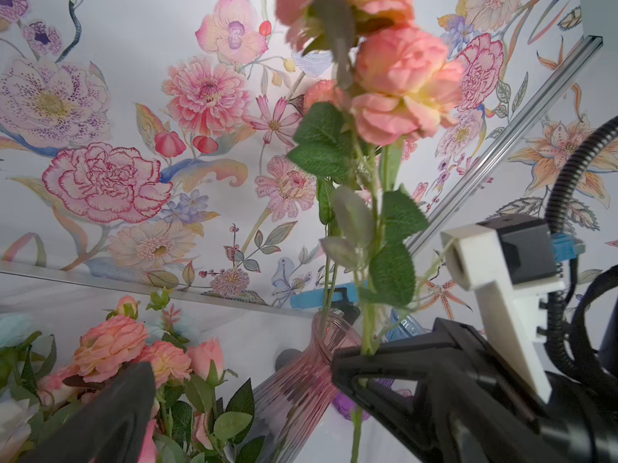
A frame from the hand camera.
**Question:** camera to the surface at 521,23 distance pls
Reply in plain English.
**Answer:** The surface at 521,23 is at a depth of 603 mm.

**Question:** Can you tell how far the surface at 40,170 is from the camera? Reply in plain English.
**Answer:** In this image, the depth of the surface at 40,170 is roughly 357 mm.

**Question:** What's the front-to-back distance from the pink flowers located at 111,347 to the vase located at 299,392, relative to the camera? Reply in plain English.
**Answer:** With the pink flowers located at 111,347 set to zero depth, the vase located at 299,392 sits at 96 mm.

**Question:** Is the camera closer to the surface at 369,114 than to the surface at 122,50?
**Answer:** yes

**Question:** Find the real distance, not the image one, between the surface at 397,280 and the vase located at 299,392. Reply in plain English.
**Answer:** The surface at 397,280 and the vase located at 299,392 sit about 272 mm from each other.

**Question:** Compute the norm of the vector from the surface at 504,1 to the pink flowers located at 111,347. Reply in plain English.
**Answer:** The direct distance between the surface at 504,1 and the pink flowers located at 111,347 works out to 821 mm.

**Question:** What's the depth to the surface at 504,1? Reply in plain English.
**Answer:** The surface at 504,1 lies at roughly 551 mm from the camera.

